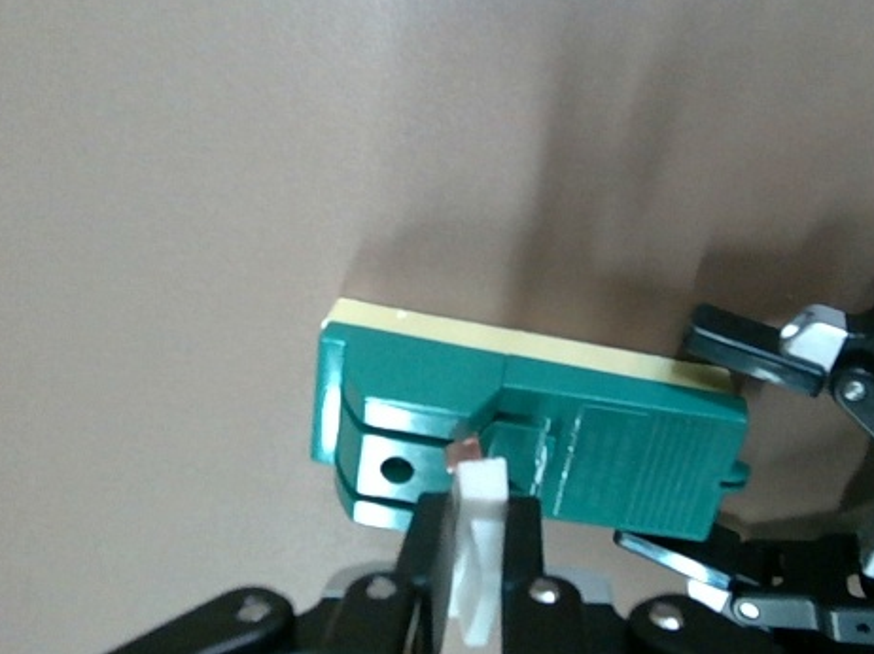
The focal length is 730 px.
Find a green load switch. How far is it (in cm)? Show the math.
Location: (621, 439)
Edge pixels: (315, 404), (743, 483)
Apparent size = sqrt((743 - 315)^2 + (483 - 404)^2) = 435 px
Real size ≈ 12.0 cm
Distance from the camera = focal length * real size / apparent size = 730 * 12.0 / 435 = 20.1 cm
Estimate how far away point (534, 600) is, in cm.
11.5
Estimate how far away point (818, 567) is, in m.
0.213
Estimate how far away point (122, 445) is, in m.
0.241
